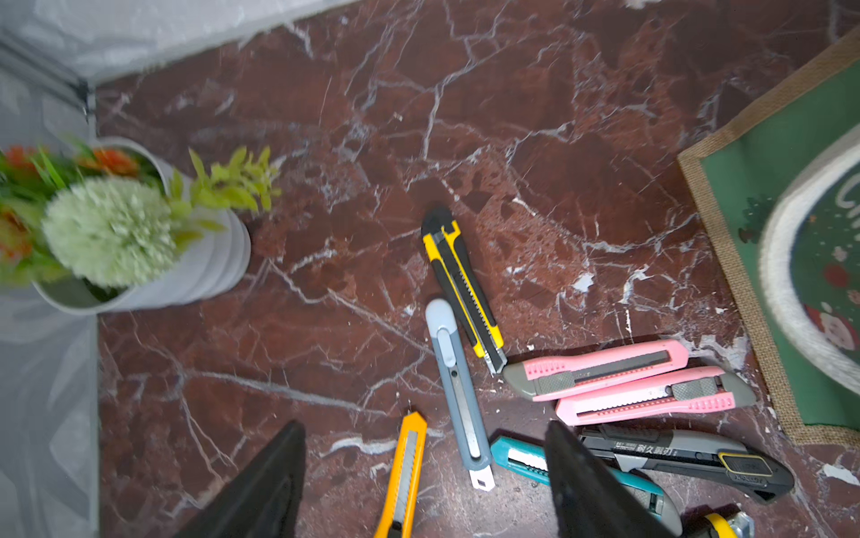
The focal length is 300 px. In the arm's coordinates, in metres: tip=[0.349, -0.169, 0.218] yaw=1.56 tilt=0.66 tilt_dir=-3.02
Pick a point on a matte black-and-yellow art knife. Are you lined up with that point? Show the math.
Matte black-and-yellow art knife: at (398, 512)
Going straight down, the gripper lands at: (449, 364)
Error right in the picture ≈ -0.050 m
Error up in the picture ≈ -0.124 m
Picture right, in the arm's axes = (cos(yaw), sin(yaw)) = (cos(1.56), sin(1.56)) = (0.011, 1.000)
Picture up, in the arm's axes = (-sin(yaw), cos(yaw)) = (-1.000, 0.011)
Move = error right * picture right + error up * picture up = -0.050 * (0.011, 1.000) + (-0.124) * (-1.000, 0.011) = (0.123, -0.051) m
Goal = tip + move = (0.349, -0.169) + (0.123, -0.051) = (0.472, -0.220) m
Length of the move = sqrt(0.123^2 + (-0.051)^2) = 0.133 m
Lined up (within 0.02 m)? 0.133 >= 0.02, so no
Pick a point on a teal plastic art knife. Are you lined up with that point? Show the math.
Teal plastic art knife: at (521, 456)
Going straight down, the gripper lands at: (449, 364)
Error right in the picture ≈ 0.062 m
Error up in the picture ≈ -0.075 m
Picture right, in the arm's axes = (cos(yaw), sin(yaw)) = (cos(1.56), sin(1.56)) = (0.011, 1.000)
Picture up, in the arm's axes = (-sin(yaw), cos(yaw)) = (-1.000, 0.011)
Move = error right * picture right + error up * picture up = 0.062 * (0.011, 1.000) + (-0.075) * (-1.000, 0.011) = (0.076, 0.061) m
Goal = tip + move = (0.349, -0.169) + (0.076, 0.061) = (0.425, -0.108) m
Length of the move = sqrt(0.076^2 + 0.061^2) = 0.097 m
Lined up (within 0.02 m)? 0.097 >= 0.02, so no
